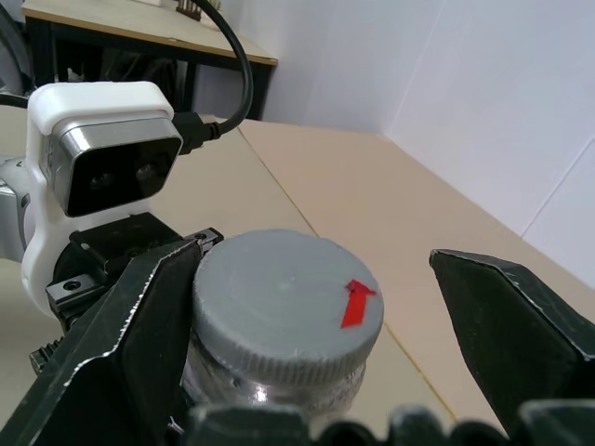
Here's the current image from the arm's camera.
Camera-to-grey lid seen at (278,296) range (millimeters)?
Somewhere near 78 millimetres.

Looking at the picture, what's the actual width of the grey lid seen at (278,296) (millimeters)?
Something like 42 millimetres.

